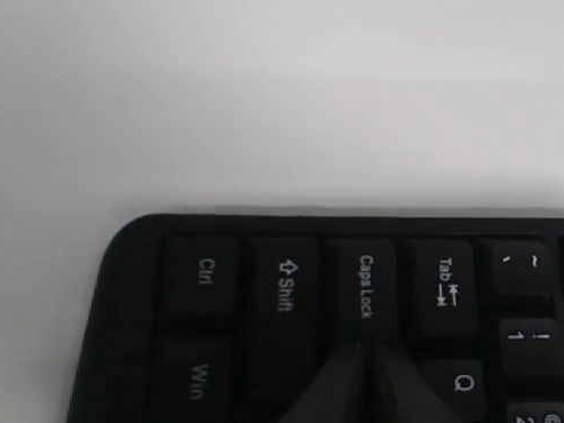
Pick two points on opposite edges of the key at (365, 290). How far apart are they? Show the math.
Actual size ≈ 1.4 cm
Opposite edges: (336, 291), (395, 290)
Size in the image = √((395 − 336)² + (291 − 290)²) = 59 px
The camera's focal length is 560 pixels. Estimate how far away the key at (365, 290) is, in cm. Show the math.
Depth = focal length × actual size / size in the image = 560 × 1.4 / 59 = 13.3 cm
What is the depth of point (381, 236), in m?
0.141
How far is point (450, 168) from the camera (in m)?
0.169
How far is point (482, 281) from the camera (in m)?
0.137
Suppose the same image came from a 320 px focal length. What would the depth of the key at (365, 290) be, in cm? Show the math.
Depth = focal length × actual size / size in the image = 320 × 1.4 / 59 = 7.6 cm
